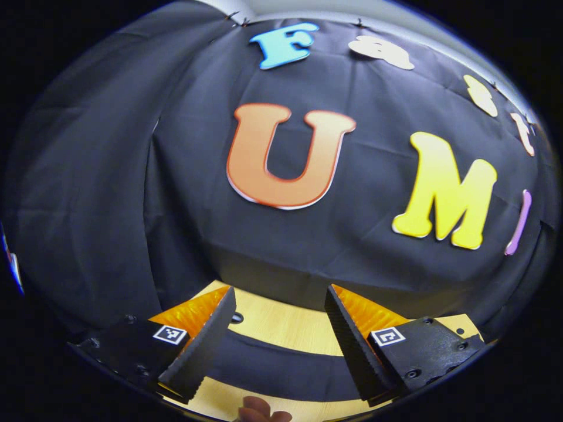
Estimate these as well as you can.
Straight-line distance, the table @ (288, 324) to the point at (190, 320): 51.7 centimetres.
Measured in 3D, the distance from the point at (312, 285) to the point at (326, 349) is 23.0 centimetres.
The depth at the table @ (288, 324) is 47.6 centimetres.
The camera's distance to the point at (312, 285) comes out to 49.0 centimetres.
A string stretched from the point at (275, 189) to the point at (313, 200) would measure 9.8 centimetres.
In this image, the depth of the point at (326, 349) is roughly 38.0 centimetres.
